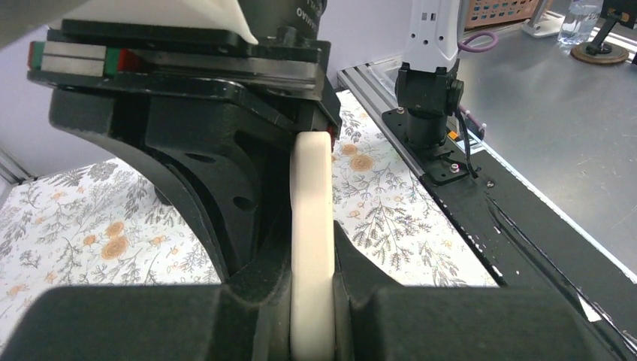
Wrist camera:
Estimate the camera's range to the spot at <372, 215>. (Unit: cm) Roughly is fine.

46 centimetres.

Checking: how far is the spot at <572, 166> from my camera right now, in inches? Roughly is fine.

18 inches.

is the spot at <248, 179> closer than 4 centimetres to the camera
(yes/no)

No.

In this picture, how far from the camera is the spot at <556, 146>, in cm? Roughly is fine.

50 centimetres.

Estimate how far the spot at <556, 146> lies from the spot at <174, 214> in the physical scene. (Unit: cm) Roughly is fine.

61 centimetres.

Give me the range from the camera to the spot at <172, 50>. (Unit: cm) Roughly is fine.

8 centimetres.

